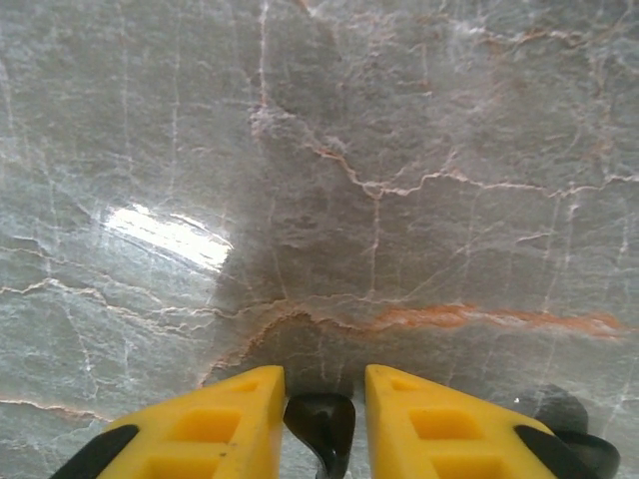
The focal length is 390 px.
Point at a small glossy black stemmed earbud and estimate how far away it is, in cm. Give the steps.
Pixel: (319, 424)
Edge pixels: (295, 435), (353, 435)
Span in pixels = 353 − 295 = 58 px
True span ≈ 1.4 cm
Depth = focal length × true span / span in pixels = 390 × 1.4 / 58 = 9.4 cm
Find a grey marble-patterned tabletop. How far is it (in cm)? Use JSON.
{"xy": [399, 150], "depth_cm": 7.5}
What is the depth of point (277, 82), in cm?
7.2
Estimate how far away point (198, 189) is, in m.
0.080
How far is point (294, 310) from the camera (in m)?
0.087
